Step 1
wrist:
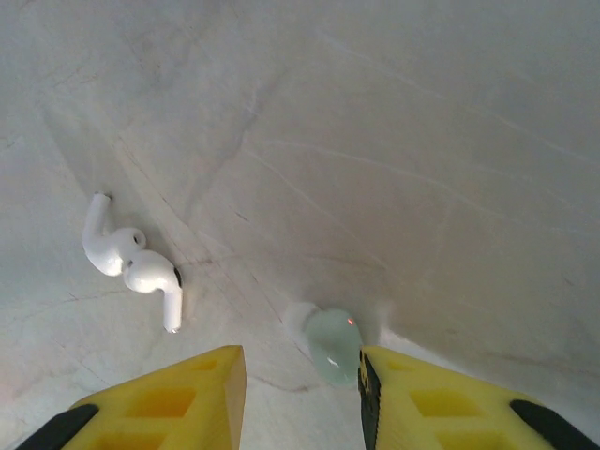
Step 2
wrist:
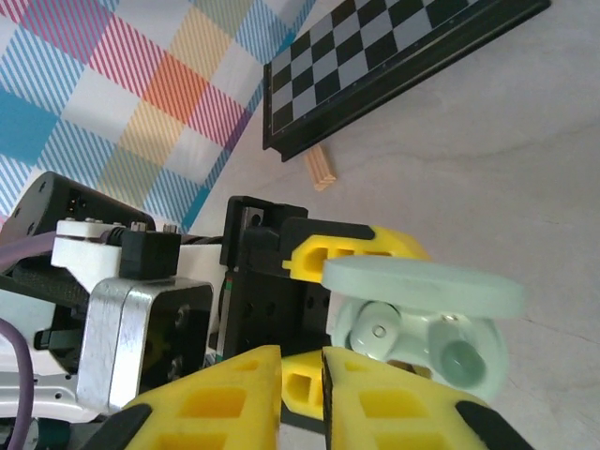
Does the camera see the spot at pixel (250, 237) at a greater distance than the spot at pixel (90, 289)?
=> yes
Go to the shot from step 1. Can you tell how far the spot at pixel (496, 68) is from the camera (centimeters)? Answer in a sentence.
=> The camera sees the spot at pixel (496, 68) at a depth of 8 cm.
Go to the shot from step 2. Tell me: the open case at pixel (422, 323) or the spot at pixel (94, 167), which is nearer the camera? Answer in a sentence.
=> Weighing the open case at pixel (422, 323) against the spot at pixel (94, 167) for camera distance, the nearer is the open case at pixel (422, 323).
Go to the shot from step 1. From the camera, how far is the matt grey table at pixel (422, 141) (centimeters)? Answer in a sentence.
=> The matt grey table at pixel (422, 141) is at a depth of 9 cm.
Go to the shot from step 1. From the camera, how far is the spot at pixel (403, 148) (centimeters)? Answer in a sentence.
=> The picture puts the spot at pixel (403, 148) at a depth of 9 cm.
